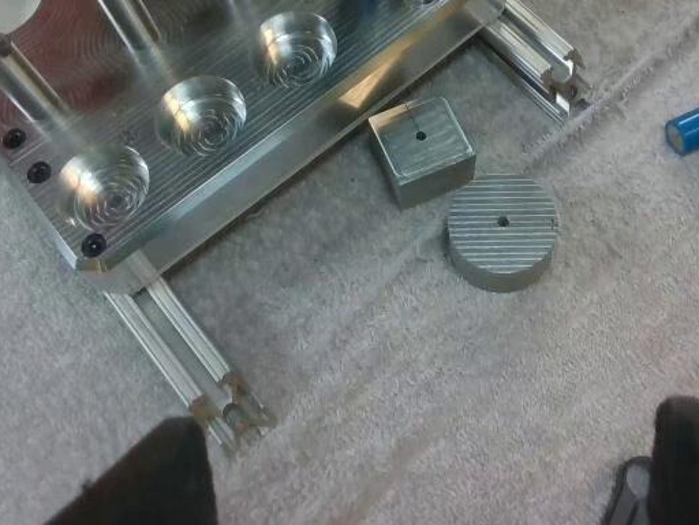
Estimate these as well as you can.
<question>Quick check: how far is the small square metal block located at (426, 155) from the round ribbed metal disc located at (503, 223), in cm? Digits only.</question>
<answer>4.9</answer>
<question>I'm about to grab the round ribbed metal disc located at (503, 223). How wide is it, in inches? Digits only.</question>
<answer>1.9</answer>
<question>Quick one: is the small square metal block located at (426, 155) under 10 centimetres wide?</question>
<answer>Yes</answer>
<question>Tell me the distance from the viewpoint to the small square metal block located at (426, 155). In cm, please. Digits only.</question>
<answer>38.9</answer>
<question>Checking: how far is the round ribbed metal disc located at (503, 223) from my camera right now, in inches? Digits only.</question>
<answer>14.7</answer>
